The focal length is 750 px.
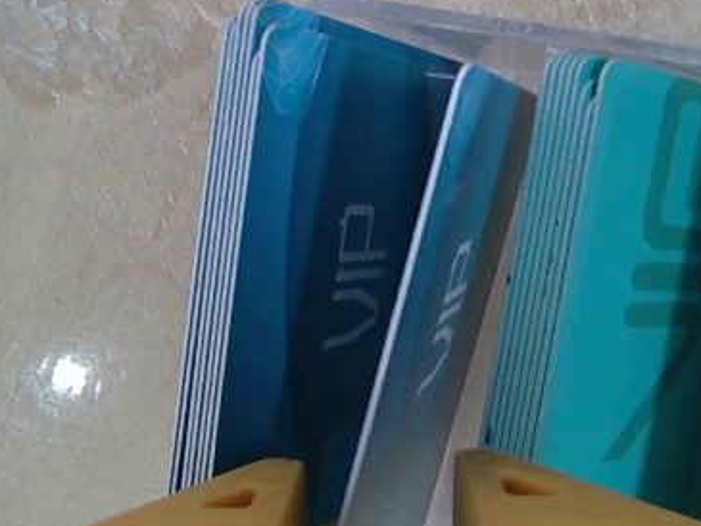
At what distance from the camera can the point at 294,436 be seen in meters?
0.104

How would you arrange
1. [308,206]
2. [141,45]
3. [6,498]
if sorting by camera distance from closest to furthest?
[308,206]
[141,45]
[6,498]

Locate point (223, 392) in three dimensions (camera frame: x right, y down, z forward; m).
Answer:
(-0.016, 0.016, 0.094)

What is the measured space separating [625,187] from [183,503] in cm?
6.7

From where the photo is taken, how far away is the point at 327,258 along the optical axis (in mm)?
102

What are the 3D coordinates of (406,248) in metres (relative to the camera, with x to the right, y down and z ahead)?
(0.009, -0.002, 0.116)

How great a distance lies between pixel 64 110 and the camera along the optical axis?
0.608 ft

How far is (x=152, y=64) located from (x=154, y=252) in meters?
0.045

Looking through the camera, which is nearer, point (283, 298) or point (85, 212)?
point (283, 298)

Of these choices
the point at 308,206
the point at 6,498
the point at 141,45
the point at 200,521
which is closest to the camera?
the point at 200,521

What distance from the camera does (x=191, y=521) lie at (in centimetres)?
7.6

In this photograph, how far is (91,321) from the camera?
0.625 feet

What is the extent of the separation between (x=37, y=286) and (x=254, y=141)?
0.420 ft

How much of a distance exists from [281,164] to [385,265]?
0.028 metres

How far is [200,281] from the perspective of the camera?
92 millimetres

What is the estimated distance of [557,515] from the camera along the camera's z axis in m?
0.075

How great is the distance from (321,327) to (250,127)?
30 mm

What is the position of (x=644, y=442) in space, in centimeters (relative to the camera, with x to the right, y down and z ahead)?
(4.4, 2.7, 11.3)

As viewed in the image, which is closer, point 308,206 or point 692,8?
point 308,206

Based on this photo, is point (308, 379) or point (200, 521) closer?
point (200, 521)

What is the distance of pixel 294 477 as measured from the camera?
8.7 cm

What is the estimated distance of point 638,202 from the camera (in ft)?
0.330
